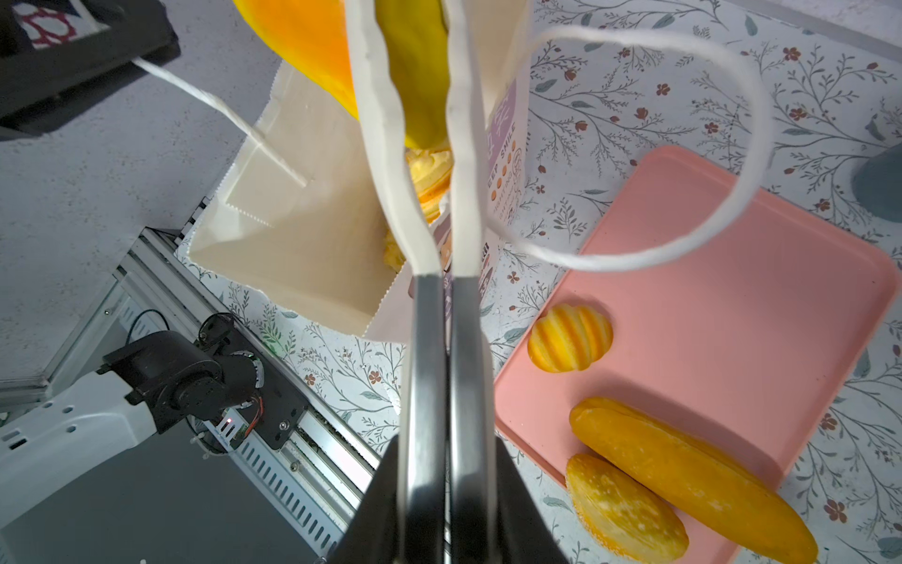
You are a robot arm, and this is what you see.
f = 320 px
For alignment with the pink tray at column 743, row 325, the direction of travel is right.
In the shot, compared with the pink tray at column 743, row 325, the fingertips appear lower.
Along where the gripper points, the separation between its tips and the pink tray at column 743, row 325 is 21.5 centimeters.
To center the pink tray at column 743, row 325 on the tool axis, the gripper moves 32.2 centimeters to the right and 11.2 centimeters down.
